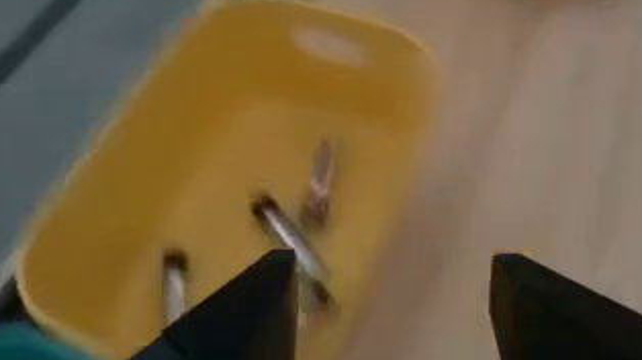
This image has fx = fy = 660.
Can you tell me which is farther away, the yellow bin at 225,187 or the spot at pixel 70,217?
The yellow bin at 225,187.
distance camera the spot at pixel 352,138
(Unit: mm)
287 mm.
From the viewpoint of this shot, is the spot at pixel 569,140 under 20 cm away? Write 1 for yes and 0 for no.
0
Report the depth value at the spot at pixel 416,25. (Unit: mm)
333 mm.
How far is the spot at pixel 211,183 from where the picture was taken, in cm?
28.3 cm.
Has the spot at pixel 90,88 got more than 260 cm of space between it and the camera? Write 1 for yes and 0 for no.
0
